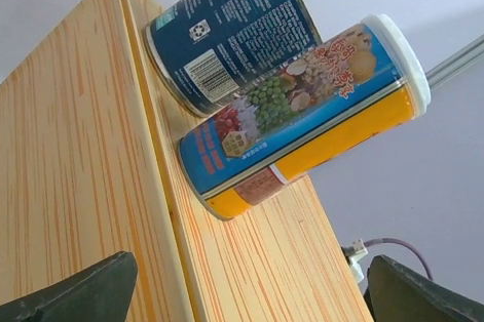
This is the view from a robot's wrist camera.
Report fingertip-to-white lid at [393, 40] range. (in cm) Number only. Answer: 14.2
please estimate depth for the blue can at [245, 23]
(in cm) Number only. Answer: 26.4
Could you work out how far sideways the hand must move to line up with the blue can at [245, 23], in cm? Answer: 0.3 left
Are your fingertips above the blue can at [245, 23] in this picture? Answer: no
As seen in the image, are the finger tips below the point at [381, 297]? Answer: no
